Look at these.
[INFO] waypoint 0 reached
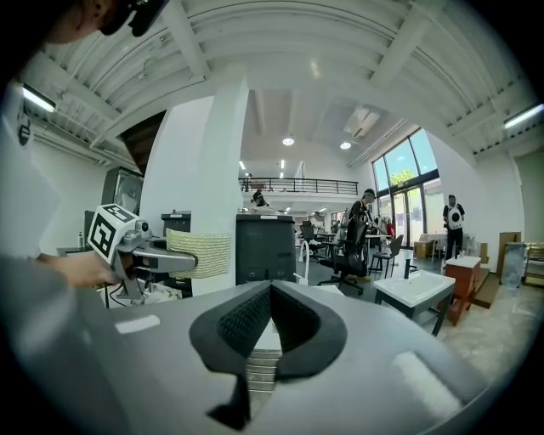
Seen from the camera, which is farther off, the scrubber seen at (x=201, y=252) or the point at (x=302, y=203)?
the point at (x=302, y=203)
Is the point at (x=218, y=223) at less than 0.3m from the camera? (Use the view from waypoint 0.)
no
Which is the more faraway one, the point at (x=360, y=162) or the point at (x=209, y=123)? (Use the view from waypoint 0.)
the point at (x=360, y=162)
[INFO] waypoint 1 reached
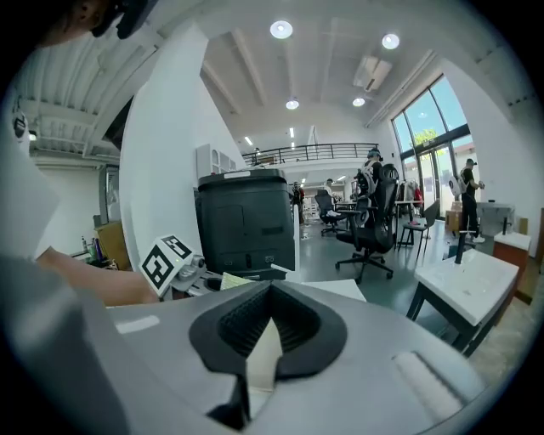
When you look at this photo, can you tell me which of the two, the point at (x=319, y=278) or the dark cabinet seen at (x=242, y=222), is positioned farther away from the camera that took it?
the point at (x=319, y=278)
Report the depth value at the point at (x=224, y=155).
2.10m
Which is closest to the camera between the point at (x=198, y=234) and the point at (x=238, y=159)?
the point at (x=198, y=234)
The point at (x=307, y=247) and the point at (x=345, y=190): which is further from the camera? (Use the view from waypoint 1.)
the point at (x=345, y=190)
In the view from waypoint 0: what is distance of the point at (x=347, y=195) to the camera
5.92m
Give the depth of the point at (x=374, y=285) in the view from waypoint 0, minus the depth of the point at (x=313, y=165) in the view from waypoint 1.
-4.35m
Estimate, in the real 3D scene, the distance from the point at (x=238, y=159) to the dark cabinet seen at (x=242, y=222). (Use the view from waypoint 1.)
2.79m
